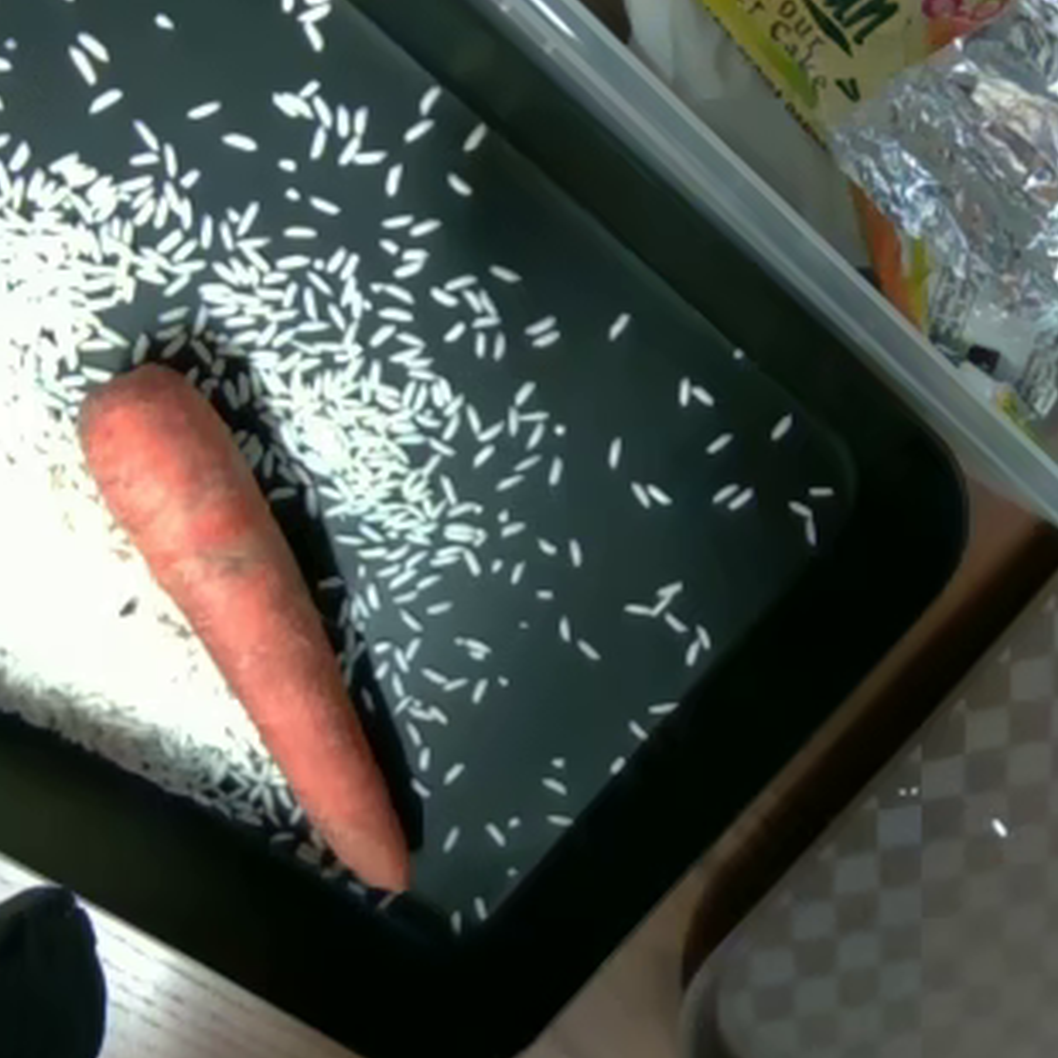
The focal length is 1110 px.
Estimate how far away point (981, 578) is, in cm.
28.7
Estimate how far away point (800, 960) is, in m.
0.311
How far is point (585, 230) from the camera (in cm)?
24.3
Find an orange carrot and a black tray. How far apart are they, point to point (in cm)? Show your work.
Orange carrot: at (165, 462), depth ≈ 21.8 cm
Black tray: at (438, 998), depth ≈ 28.3 cm
Offset in the image plane ≈ 13.9 cm
Depth offset = 28.3 - 21.8 = 6.5 cm
Distance = √(offset in the image plane² + depth offset²) = √(13.9² + 6.5²) = 15.3 cm
